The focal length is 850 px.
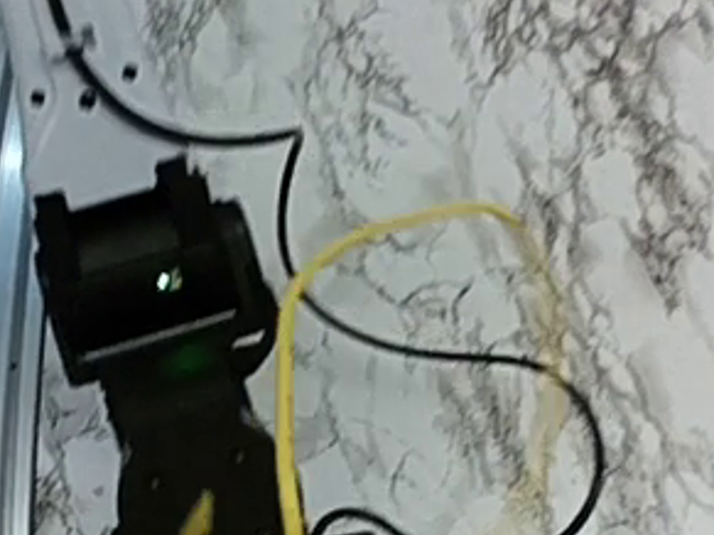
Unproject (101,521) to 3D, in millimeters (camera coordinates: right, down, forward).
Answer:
(-134, 137, 425)

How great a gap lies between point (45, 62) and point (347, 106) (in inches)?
12.04

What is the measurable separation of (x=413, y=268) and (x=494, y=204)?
0.237ft

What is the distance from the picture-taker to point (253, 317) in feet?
1.063

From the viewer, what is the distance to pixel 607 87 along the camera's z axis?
0.593 m

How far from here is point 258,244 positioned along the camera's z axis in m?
0.507

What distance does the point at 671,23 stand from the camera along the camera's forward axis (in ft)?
2.072

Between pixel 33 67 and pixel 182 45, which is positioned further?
pixel 182 45

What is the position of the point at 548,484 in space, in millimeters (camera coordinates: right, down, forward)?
(109, 123, 462)

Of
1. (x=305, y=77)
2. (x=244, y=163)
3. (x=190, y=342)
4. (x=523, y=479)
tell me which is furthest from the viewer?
(x=305, y=77)

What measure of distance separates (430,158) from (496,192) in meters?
0.049

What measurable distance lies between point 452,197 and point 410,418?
0.148m

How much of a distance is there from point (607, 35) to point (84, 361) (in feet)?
1.566

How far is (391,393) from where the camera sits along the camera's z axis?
0.476 metres

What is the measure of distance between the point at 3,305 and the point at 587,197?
377 mm

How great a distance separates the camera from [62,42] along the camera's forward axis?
27.1cm

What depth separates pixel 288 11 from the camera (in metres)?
0.590

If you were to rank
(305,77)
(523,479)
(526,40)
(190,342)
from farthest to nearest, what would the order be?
(526,40)
(305,77)
(523,479)
(190,342)

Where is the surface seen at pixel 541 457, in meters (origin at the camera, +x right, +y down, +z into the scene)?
(0.105, 0.109, 0.469)

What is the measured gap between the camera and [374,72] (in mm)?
574

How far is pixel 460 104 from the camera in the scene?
0.569 meters

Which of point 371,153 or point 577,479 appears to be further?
point 371,153
